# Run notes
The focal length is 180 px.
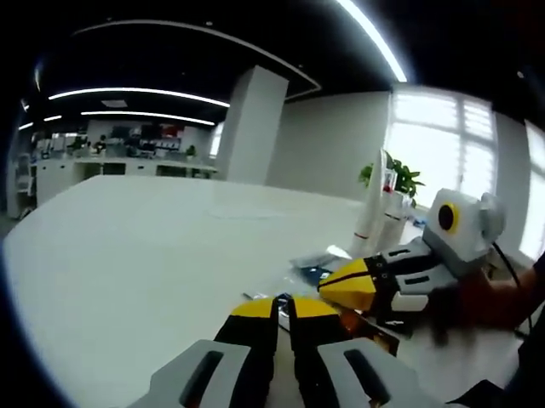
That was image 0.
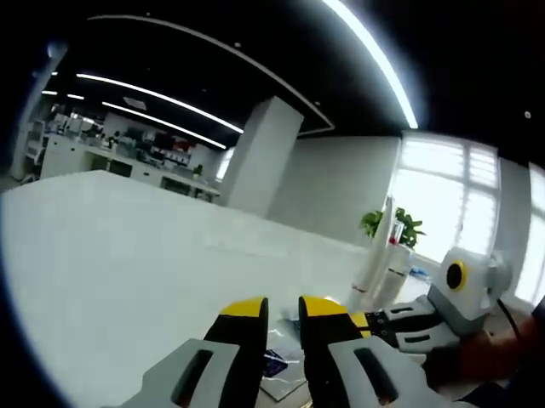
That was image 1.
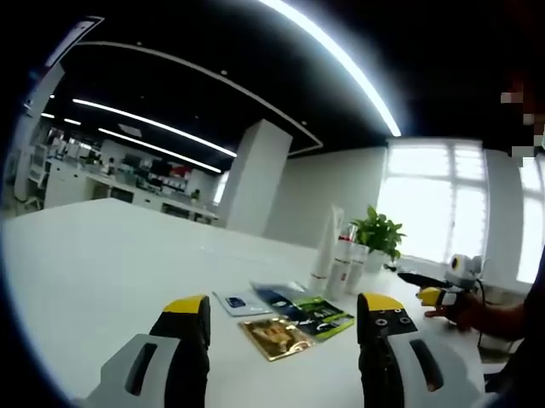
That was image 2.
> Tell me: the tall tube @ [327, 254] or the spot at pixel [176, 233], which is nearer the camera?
Between the tall tube @ [327, 254] and the spot at pixel [176, 233], the lens is nearest to the tall tube @ [327, 254].
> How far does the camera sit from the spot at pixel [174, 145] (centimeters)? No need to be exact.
From the viewpoint of this photo, the spot at pixel [174, 145] is 463 cm away.
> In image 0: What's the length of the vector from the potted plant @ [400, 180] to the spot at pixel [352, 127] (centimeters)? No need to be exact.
As the crow flies, the potted plant @ [400, 180] to the spot at pixel [352, 127] is 213 cm.
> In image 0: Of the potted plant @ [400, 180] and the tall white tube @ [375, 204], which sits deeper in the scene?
Measured from the camera, the farther of the potted plant @ [400, 180] and the tall white tube @ [375, 204] is the potted plant.
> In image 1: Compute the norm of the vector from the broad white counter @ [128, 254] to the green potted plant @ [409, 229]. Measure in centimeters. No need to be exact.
The distance from the broad white counter @ [128, 254] to the green potted plant @ [409, 229] is 108 cm.
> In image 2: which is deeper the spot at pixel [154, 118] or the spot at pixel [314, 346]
Of the spot at pixel [154, 118] and the spot at pixel [314, 346], the more distant from the viewpoint is the spot at pixel [154, 118].
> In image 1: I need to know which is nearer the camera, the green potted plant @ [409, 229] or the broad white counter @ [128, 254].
Comparing the green potted plant @ [409, 229] with the broad white counter @ [128, 254], the nearer to the camera is the broad white counter.
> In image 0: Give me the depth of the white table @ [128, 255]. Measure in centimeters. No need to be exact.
Along the camera's viewing axis, the white table @ [128, 255] is 14 cm out.
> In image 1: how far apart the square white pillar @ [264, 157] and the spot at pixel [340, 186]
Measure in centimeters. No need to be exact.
Between the square white pillar @ [264, 157] and the spot at pixel [340, 186], the distance is 134 cm.
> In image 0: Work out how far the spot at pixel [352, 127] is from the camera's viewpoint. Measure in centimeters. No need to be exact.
As far as I can tell, the spot at pixel [352, 127] is 247 cm from the camera.
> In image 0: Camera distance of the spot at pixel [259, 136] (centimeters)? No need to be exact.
The spot at pixel [259, 136] lies at roughly 263 cm from the camera.
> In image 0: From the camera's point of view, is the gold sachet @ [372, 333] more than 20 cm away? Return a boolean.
false
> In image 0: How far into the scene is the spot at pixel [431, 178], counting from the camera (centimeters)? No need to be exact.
As far as I can tell, the spot at pixel [431, 178] is 165 cm from the camera.
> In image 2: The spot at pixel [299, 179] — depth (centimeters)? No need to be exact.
Measured from the camera, the spot at pixel [299, 179] is 388 cm away.
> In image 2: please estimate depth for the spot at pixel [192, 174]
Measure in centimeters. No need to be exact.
The spot at pixel [192, 174] is at a depth of 489 cm.
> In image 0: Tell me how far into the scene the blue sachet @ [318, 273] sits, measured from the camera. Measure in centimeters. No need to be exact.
The camera's distance to the blue sachet @ [318, 273] comes out to 20 cm.
